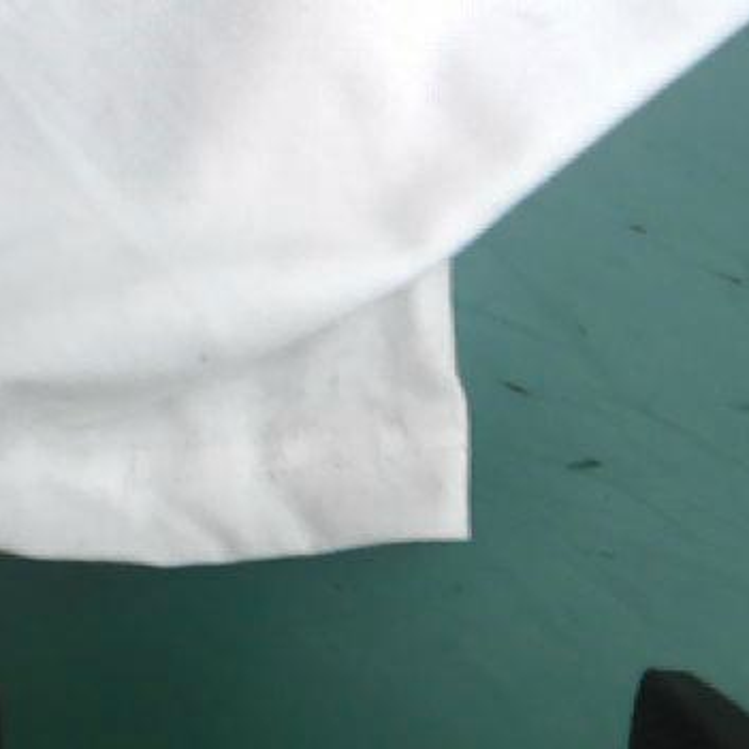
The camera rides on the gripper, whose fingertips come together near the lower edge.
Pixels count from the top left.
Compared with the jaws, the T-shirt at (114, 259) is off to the left.
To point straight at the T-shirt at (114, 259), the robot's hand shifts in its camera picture up.
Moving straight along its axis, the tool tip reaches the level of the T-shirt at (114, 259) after 6.7 cm.
